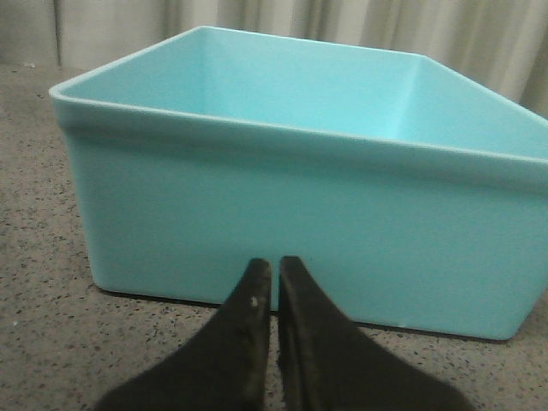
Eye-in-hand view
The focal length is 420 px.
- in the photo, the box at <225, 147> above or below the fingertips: above
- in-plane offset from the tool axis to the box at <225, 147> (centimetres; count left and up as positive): (+2, +3)
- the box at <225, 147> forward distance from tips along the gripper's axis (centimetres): 7
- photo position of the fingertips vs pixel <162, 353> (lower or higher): higher
